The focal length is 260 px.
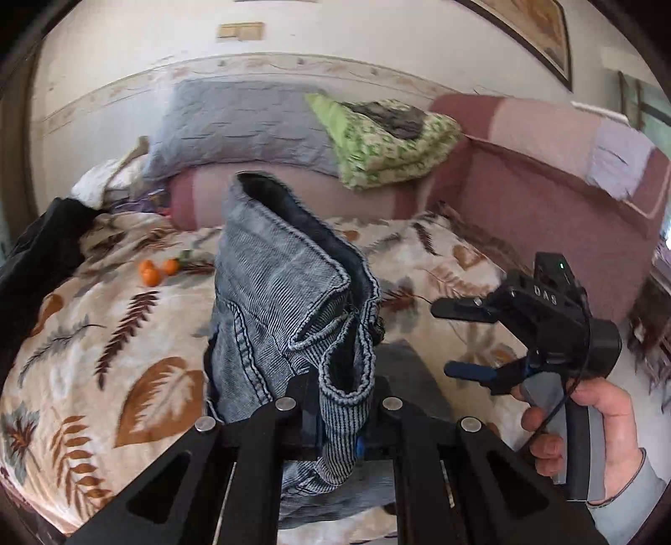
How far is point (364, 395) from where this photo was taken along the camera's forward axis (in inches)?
2.97

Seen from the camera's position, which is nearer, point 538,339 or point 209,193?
point 538,339

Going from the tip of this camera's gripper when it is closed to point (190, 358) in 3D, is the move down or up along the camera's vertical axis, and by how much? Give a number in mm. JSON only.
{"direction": "down", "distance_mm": 58}

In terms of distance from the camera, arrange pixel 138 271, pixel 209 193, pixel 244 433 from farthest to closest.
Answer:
1. pixel 209 193
2. pixel 138 271
3. pixel 244 433

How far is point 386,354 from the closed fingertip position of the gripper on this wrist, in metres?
0.210

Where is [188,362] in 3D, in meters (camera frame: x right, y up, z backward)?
(-0.190, -0.097, -0.286)

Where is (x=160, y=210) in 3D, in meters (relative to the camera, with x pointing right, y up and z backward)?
(-0.526, 0.235, -0.624)

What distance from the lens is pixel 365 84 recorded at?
79.0 cm

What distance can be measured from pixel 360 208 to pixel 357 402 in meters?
0.764

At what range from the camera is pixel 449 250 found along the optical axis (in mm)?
646

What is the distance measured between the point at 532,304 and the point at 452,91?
1.280m

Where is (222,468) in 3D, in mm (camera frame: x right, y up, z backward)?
(-34, -54, -58)

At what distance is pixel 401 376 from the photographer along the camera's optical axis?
29.2 cm

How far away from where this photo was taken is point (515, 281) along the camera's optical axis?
0.128 m

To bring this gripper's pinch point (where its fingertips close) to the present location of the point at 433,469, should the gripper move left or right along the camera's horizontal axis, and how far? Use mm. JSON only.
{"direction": "right", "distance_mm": 25}

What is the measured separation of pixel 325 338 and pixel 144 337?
34.3 cm

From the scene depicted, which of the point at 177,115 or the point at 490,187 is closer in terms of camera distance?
the point at 177,115

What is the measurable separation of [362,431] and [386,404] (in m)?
0.012

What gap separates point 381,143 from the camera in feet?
2.013

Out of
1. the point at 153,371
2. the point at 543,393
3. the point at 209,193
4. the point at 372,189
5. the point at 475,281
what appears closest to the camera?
the point at 543,393

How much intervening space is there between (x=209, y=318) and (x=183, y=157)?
524 mm

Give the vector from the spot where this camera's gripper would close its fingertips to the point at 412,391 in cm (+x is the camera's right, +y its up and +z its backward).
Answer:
(9.1, -8.6, -14.3)

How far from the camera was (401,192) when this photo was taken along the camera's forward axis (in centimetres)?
80.3

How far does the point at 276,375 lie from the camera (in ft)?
0.419

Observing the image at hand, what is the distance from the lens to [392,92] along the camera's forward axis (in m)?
0.829

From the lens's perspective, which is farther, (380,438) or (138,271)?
(138,271)

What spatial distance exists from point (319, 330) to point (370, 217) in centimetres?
73.8
